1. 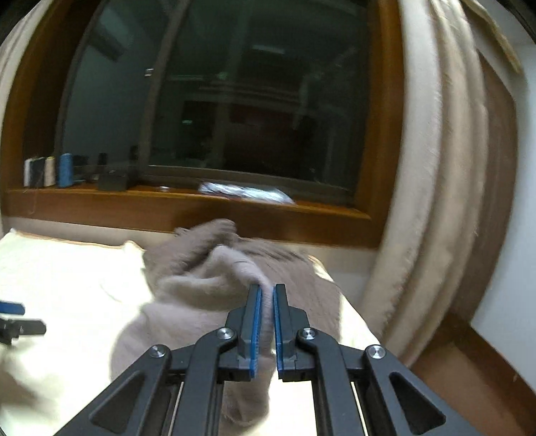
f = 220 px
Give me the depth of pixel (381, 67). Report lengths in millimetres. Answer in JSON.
{"value_mm": 516}

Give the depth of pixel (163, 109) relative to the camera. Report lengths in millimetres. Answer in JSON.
{"value_mm": 554}

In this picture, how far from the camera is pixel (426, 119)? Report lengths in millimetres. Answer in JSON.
{"value_mm": 420}

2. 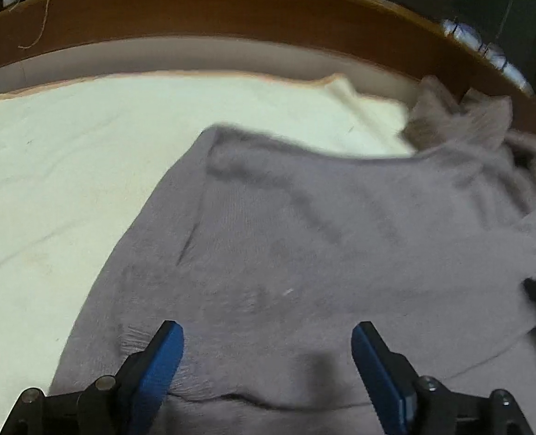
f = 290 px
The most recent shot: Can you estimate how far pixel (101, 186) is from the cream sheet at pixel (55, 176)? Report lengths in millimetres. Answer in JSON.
{"value_mm": 55}

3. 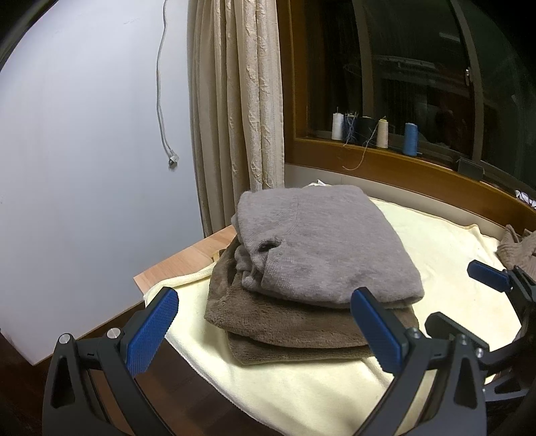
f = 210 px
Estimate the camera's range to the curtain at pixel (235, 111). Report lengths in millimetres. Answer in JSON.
{"value_mm": 706}

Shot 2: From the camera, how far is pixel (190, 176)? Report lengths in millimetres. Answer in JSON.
{"value_mm": 177}

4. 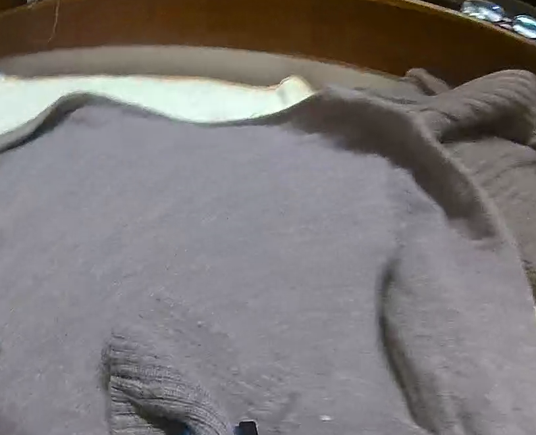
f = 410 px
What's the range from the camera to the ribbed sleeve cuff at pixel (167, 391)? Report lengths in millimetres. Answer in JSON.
{"value_mm": 114}

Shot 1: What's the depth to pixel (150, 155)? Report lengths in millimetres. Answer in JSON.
{"value_mm": 577}

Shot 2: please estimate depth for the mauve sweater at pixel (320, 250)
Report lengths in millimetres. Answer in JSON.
{"value_mm": 182}

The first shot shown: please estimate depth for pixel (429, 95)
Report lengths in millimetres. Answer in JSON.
{"value_mm": 401}

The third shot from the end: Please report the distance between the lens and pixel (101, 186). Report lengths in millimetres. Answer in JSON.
{"value_mm": 195}

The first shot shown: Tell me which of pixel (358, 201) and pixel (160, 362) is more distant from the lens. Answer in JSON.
{"value": "pixel (358, 201)"}

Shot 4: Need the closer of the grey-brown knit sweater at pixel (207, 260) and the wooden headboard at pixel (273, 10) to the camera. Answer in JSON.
{"value": "grey-brown knit sweater"}

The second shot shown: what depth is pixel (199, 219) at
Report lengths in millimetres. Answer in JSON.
{"value_mm": 175}

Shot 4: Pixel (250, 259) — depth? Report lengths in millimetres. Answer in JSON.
{"value_mm": 201}

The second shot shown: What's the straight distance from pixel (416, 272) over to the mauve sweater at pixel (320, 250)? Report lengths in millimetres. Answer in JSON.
{"value_mm": 76}

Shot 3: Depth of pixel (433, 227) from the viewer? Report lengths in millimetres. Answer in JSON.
{"value_mm": 448}

